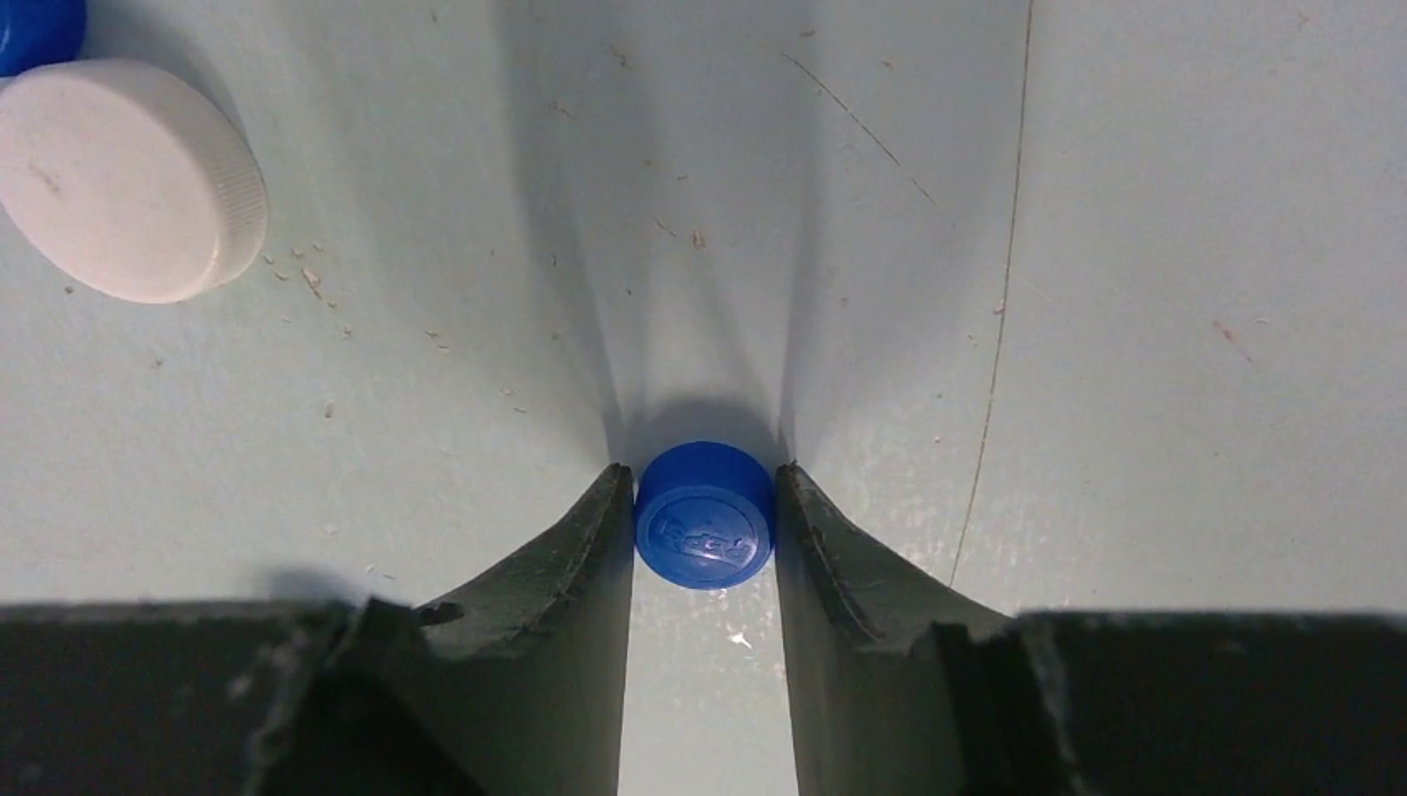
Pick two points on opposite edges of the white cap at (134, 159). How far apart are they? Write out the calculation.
Actual size ≈ 4.1 cm
Edge pixels: (134, 60), (134, 300)
Size in the image = 300 - 60 = 240 px
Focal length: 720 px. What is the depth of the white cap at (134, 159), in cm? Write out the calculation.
Depth = focal length · actual size / size in the image = 720 · 4.1 / 240 = 12.3 cm
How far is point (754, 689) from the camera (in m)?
0.184
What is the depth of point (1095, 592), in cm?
16.1
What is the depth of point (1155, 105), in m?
0.112
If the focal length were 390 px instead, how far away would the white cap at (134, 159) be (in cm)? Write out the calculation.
Depth = focal length · actual size / size in the image = 390 · 4.1 / 240 = 6.7 cm
